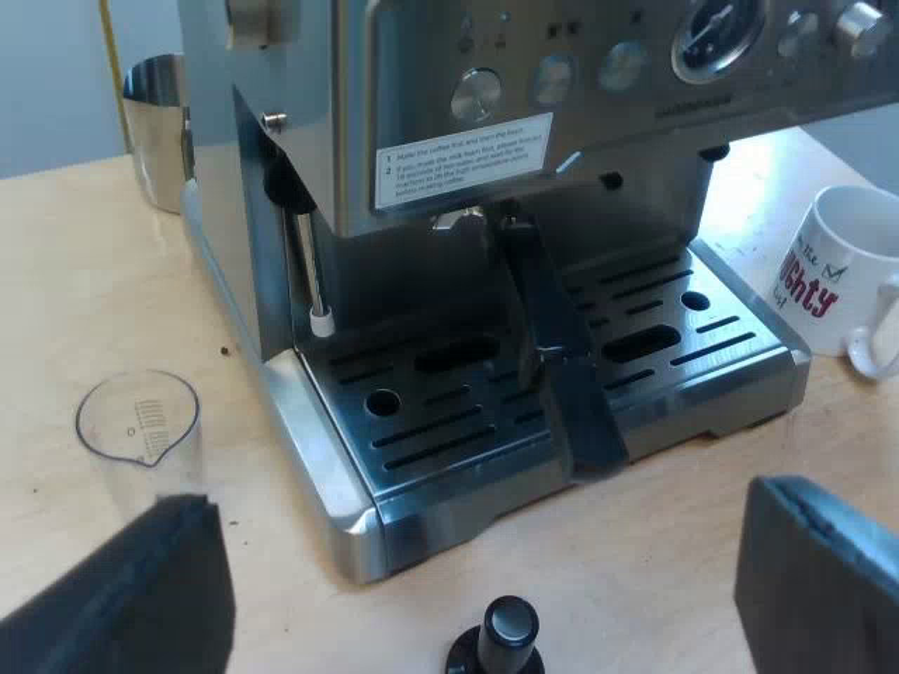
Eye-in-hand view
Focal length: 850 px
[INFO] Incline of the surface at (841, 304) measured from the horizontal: 84 degrees
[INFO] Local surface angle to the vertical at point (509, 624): 82 degrees
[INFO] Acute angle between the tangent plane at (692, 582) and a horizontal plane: 0 degrees
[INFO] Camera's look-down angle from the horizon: 46 degrees
